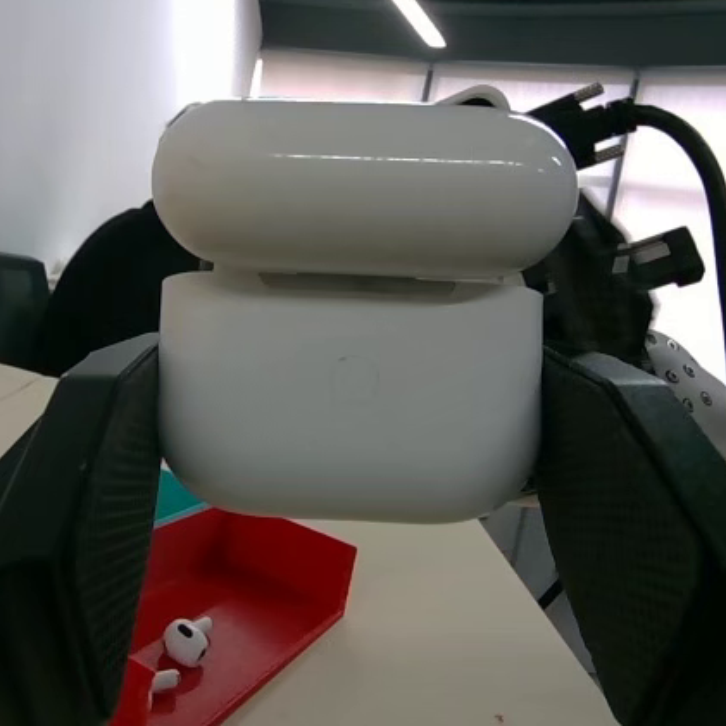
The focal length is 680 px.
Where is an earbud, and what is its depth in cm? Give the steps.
Position in the image: (187, 635)
Edge pixels: (187, 619), (187, 666)
Apparent span = 666 − 619 = 47 px
Real span ≈ 1.9 cm
Distance from the camera = focal length × real span / apparent span = 680 × 1.9 / 47 = 27.5 cm
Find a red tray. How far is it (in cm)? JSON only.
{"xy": [268, 578], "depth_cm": 37.3}
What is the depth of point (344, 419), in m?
0.085
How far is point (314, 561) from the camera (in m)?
0.363
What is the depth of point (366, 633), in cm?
34.9
